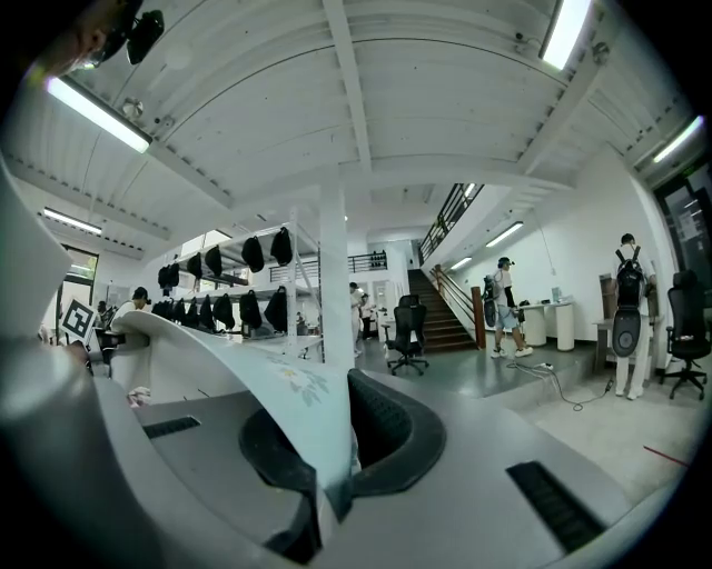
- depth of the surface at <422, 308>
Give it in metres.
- 2.239 metres
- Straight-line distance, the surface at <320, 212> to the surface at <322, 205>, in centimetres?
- 9.4 centimetres
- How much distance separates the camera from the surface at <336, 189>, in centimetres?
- 161.3 centimetres
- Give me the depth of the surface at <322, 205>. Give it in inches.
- 63.2 inches
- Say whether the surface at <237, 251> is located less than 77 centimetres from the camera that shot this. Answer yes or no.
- no
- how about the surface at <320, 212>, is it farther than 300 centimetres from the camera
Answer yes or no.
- no
